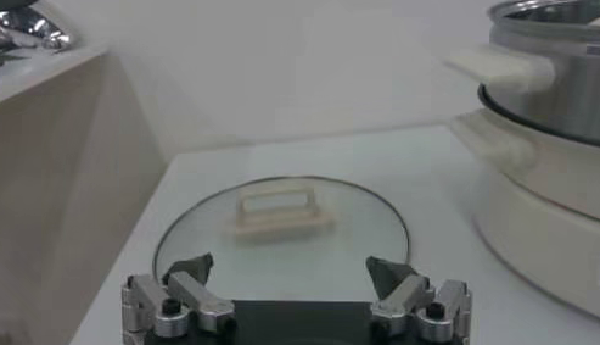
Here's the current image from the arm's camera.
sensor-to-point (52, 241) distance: 0.790 m
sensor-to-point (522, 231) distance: 0.351 m
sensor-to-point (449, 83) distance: 0.674 m
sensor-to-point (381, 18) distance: 0.624 m
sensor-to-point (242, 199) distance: 0.430 m
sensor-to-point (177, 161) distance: 0.671 m
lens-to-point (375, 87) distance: 0.672 m
